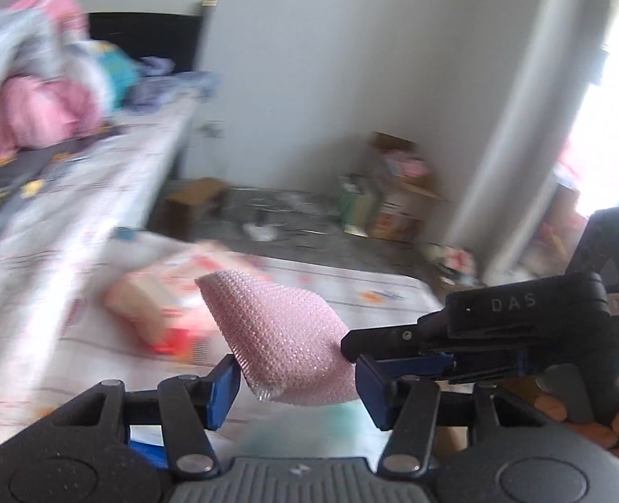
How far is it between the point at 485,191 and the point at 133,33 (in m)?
1.843

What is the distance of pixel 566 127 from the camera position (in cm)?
122.0

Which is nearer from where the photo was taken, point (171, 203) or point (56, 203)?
point (56, 203)

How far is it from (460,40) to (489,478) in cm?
209.5

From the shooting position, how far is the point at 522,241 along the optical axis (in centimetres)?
157.9

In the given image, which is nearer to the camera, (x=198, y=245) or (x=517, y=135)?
(x=198, y=245)

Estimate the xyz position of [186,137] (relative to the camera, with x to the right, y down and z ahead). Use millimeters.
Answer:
(-646, -614, 1710)

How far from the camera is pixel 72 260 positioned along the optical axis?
387 mm

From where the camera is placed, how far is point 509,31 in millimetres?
1211

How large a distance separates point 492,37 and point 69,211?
6.079 feet

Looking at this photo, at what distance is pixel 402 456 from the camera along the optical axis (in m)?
0.060

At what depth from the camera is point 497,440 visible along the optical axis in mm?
60

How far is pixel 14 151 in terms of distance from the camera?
62.9cm

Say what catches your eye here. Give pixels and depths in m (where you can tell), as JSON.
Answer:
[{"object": "pink mesh sponge", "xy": [277, 331]}, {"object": "patterned bed sheet", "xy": [371, 289], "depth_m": 0.608}]

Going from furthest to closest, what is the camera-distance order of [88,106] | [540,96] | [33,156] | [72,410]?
[540,96]
[88,106]
[33,156]
[72,410]

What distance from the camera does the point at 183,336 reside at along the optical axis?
0.366 metres

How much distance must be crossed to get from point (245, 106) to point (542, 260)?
88.59 inches

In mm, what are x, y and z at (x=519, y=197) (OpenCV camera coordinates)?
(1029, -282, 1484)
